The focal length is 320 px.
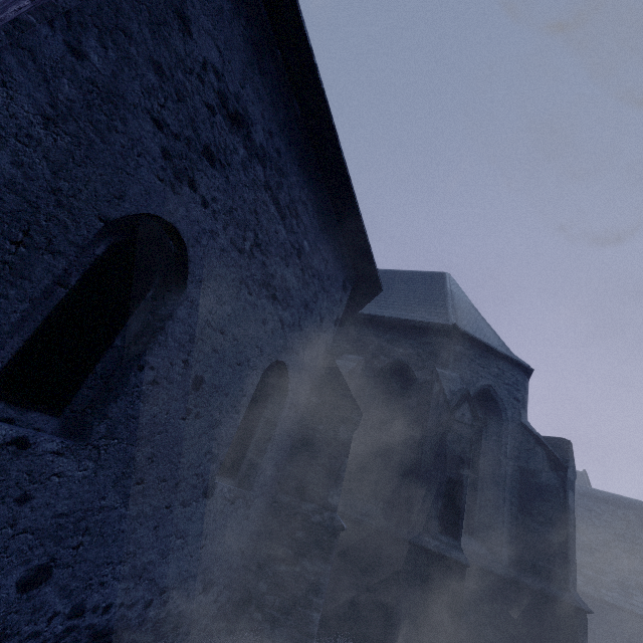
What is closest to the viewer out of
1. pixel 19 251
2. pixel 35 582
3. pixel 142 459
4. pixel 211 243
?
pixel 19 251

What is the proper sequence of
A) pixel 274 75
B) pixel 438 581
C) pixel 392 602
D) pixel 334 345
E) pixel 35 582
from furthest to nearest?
1. pixel 334 345
2. pixel 392 602
3. pixel 438 581
4. pixel 274 75
5. pixel 35 582

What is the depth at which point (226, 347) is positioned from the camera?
4152mm

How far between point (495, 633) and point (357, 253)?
8.10 meters

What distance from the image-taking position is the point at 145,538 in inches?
132

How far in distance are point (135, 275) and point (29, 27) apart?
1814 millimetres

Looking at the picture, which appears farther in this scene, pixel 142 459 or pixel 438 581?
pixel 438 581

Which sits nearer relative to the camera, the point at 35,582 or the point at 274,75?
the point at 35,582

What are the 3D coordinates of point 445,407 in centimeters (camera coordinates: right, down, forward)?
(270, 187, 699)

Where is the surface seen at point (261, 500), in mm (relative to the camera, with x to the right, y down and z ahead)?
(-985, 2955, 5297)

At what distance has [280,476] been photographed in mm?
5750

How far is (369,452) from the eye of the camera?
27.0 ft

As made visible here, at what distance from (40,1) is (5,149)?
92 centimetres

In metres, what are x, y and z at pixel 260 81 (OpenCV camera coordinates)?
(-0.79, -3.12, 4.19)

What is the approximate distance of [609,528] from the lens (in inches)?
730

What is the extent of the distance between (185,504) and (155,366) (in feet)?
5.95

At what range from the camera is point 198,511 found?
158 inches

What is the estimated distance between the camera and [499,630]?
249 inches

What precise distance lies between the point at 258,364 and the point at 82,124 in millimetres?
3311

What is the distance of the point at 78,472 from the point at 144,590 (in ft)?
5.73

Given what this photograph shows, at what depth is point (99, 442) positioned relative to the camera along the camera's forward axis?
284cm

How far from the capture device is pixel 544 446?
7930 mm

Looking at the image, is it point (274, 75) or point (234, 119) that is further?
point (274, 75)
